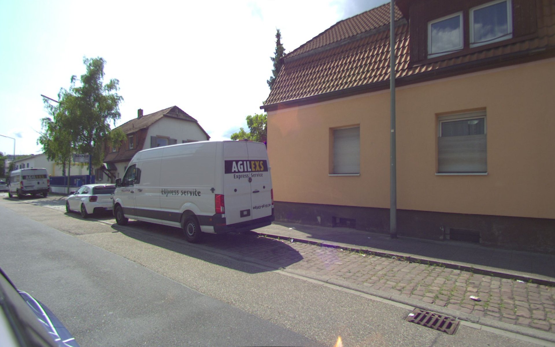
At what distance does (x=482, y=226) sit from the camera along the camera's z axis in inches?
252

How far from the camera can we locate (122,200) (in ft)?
32.3

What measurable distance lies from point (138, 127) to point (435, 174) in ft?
104

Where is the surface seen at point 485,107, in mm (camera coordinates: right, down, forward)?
(4707, -1409, 6399)

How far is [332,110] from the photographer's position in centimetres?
892

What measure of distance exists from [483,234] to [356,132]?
13.2ft

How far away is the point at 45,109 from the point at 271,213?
38.8m

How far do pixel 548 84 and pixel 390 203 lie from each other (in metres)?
3.92

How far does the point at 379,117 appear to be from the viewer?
7939 mm

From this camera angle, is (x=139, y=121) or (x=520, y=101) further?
(x=139, y=121)

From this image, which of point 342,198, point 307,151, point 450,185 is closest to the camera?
point 450,185

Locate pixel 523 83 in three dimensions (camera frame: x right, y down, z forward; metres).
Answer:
(5.19, -1.80, 5.99)

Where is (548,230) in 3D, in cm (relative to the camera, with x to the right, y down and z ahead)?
(544, 112, 570)

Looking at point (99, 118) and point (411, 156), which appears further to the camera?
point (99, 118)

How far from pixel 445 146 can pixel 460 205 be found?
56.7 inches

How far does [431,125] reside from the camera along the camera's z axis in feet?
23.2

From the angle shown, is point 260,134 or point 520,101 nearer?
point 520,101

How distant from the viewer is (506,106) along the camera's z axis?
242 inches

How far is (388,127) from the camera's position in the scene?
7758mm

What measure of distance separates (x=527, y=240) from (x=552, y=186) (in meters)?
1.16

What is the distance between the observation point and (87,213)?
1197cm

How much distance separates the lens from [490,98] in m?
6.31

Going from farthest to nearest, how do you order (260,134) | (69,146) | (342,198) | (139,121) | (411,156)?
(139,121)
(69,146)
(260,134)
(342,198)
(411,156)
